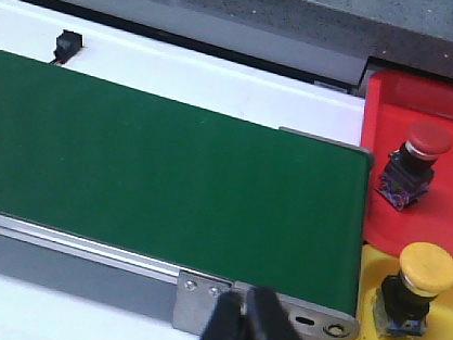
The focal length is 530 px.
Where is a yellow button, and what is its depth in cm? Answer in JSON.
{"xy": [431, 269], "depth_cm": 34.3}
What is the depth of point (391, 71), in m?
0.56
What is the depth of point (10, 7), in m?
0.60
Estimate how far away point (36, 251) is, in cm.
39.5
